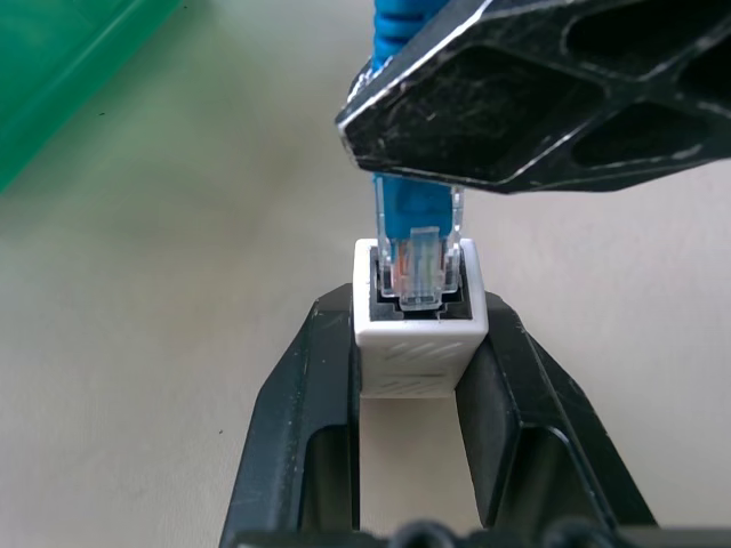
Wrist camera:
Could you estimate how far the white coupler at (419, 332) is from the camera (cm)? The distance between the lens and the white coupler at (419, 332) is 7 centimetres.
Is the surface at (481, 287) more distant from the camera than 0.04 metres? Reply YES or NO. YES
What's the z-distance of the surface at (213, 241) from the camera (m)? Seen from the camera, the surface at (213, 241) lies at a depth of 0.11 metres.
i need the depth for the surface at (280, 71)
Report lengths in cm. The depth of the surface at (280, 71) is 13 centimetres.
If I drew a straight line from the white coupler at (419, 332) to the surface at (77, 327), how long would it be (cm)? The surface at (77, 327) lies at a distance from the white coupler at (419, 332) of about 8 centimetres.
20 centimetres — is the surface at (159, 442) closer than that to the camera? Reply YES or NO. YES
